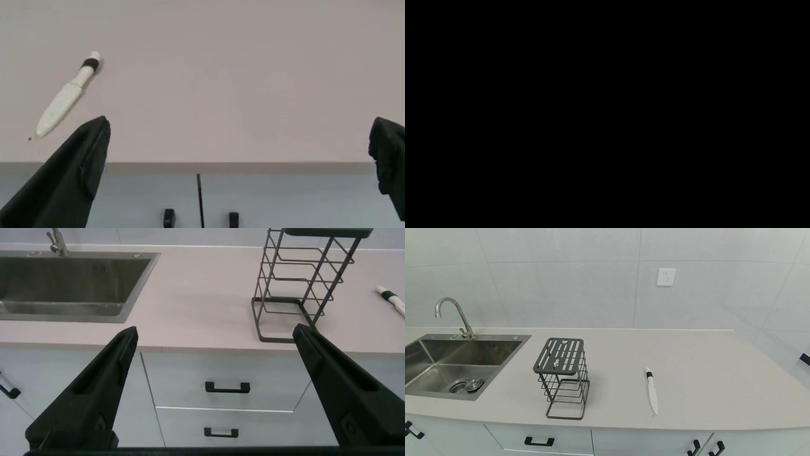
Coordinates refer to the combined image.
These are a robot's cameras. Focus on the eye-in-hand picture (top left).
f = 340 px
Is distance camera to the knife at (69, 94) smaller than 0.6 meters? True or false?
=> true
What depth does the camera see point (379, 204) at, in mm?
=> Seen from the camera, point (379, 204) lies at a depth of 397 millimeters.
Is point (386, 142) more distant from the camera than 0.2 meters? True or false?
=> false
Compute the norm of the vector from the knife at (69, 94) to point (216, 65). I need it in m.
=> Going straight from the knife at (69, 94) to point (216, 65) covers 0.211 meters.
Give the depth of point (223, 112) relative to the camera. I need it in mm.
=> Looking through the camera, point (223, 112) is about 432 millimeters away.
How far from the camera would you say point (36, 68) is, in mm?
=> Point (36, 68) is at a depth of 526 millimeters.
